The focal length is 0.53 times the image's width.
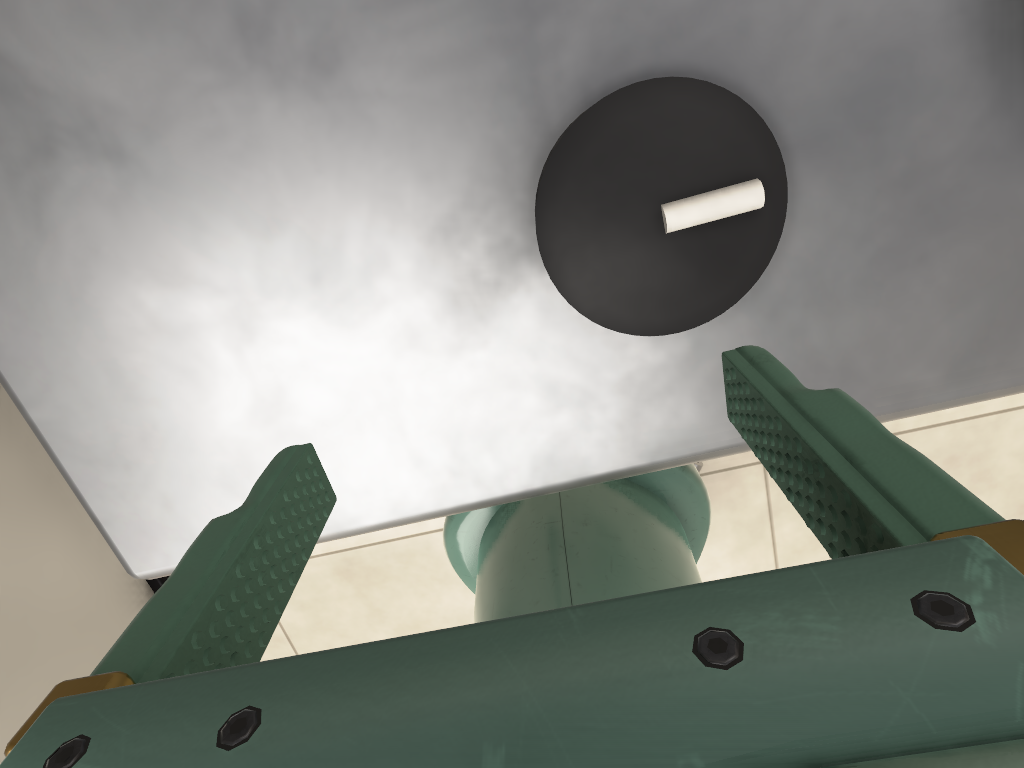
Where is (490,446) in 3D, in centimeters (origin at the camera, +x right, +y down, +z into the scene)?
(-1.1, 3.1, 27.5)

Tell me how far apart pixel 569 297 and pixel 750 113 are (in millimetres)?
86

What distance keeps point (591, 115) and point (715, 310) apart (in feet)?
0.28

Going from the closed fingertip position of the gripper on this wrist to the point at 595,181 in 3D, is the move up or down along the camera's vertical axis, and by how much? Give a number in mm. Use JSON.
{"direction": "up", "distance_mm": 82}

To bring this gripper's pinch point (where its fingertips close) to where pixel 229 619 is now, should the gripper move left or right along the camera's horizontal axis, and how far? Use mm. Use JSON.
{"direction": "left", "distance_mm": 54}

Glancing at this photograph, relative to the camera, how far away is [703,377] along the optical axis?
0.26m

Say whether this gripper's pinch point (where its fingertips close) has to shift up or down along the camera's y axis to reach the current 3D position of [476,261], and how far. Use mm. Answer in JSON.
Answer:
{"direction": "up", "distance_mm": 65}

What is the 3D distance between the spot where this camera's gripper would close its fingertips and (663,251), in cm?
9.4

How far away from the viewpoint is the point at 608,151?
18.9 centimetres

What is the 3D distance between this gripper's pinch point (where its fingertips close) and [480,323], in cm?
10.8

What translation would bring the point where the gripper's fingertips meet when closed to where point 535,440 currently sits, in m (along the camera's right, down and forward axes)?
(0.010, 0.015, 0.121)

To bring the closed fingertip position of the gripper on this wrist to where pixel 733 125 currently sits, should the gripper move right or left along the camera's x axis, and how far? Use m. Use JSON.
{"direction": "right", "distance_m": 0.072}

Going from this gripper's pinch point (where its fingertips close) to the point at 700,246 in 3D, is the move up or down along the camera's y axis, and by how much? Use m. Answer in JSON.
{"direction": "up", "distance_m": 0.062}

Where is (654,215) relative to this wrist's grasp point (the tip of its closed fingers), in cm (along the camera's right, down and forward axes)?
(4.9, -7.2, 4.4)

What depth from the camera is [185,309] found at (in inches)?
9.96

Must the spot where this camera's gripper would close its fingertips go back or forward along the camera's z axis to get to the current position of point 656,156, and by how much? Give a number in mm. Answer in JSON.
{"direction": "forward", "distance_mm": 37}

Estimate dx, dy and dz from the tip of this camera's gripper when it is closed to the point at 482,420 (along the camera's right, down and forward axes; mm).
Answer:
(-16, 5, 117)

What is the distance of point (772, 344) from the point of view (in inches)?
9.87

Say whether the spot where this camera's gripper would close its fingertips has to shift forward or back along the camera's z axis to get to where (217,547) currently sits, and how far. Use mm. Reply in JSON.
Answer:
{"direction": "back", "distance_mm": 37}

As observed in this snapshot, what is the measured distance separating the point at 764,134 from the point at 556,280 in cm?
8.5
